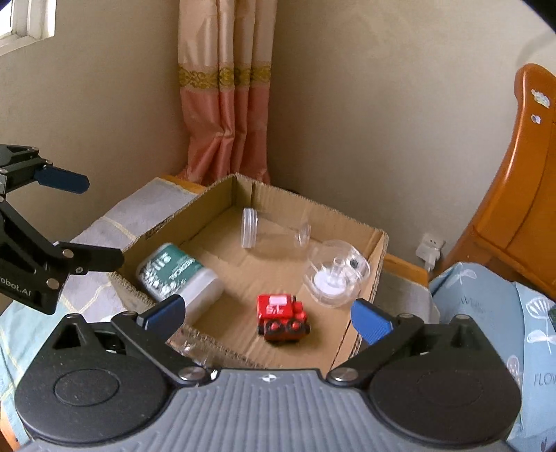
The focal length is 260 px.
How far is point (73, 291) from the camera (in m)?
0.286
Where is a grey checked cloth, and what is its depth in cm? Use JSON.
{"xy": [139, 212], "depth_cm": 41.7}
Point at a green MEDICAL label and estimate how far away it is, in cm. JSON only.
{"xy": [179, 273], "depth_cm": 26.6}
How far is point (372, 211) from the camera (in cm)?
89.1
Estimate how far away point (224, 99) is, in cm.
57.4
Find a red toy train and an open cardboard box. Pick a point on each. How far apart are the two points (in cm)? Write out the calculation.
Red toy train: pixel (282, 318), depth ≈ 25.9 cm
Open cardboard box: pixel (331, 331), depth ≈ 28.4 cm
Difference across the image ≈ 6.5 cm
Depth difference = 28.4 − 25.9 = 2.5 cm
Distance = √(difference across the image² + depth difference²) = √(6.5² + 2.5²) = 7.0 cm
